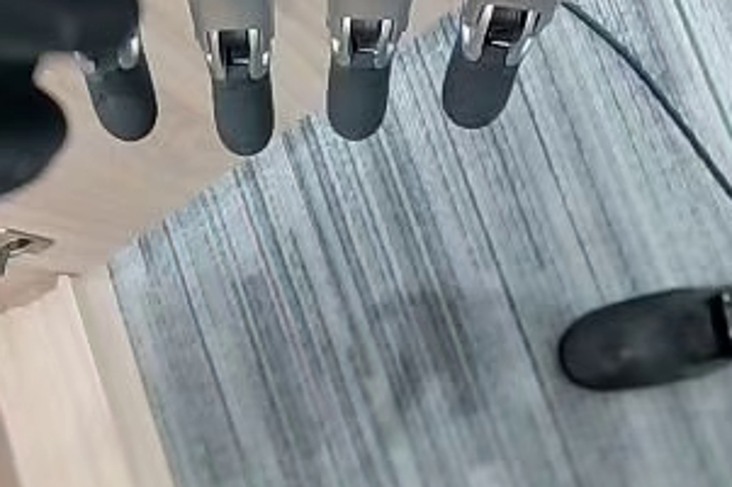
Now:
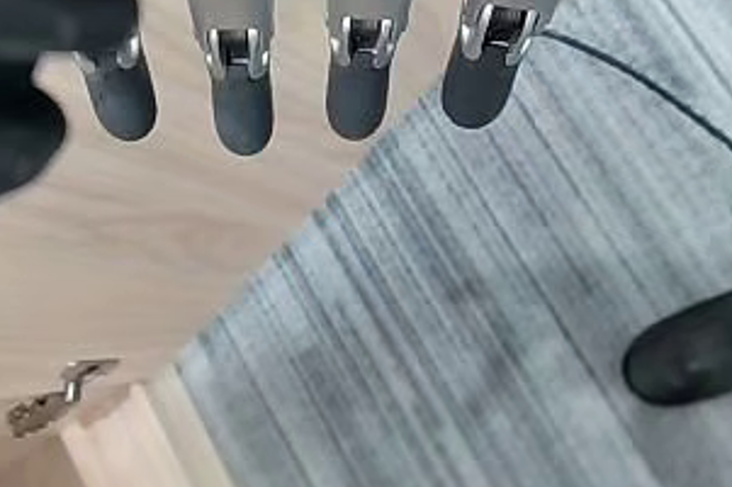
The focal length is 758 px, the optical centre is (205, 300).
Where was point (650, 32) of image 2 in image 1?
[652, 21]
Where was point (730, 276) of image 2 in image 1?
[677, 275]
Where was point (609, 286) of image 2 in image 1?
[562, 264]
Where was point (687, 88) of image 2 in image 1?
[675, 84]
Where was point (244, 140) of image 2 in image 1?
on the gripper
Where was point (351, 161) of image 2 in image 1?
hidden
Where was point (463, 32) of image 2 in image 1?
on the gripper
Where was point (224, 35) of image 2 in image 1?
on the gripper
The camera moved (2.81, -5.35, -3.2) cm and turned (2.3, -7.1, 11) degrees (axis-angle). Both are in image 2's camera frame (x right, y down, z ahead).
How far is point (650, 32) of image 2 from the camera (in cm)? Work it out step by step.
Match in image 1: (652, 21)
Lens distortion: small
Corrected for the turn = (652, 21) rotated by (-2.3, 7.1, -11) degrees = (714, -60)
Parallax in y = -60 - 32 = -92 px
Pixels from centre = -60 - 300 = -360 px
Depth = (focal length × move down - pixels from centre × move ahead) / parallax = (758 × (-5.35) - (-360) × (-3.2)) / (-92) = (-4055.3 - 1152) / (-92) = -5207.3 / (-92) = 56.6 cm
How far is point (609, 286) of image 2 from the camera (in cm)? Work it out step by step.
Match in image 1: (562, 264)
Lens distortion: small
Corrected for the turn = (562, 264) rotated by (-2.3, 7.1, -11) degrees = (671, 212)
Parallax in y = 212 - 286 = -74 px
Pixels from centre = 212 - 300 = -88 px
Depth = (focal length × move down - pixels from centre × move ahead) / parallax = (758 × (-5.35) - (-88) × (-3.2)) / (-74) = (-4055.3 - 281.6) / (-74) = -4336.9 / (-74) = 58.6 cm
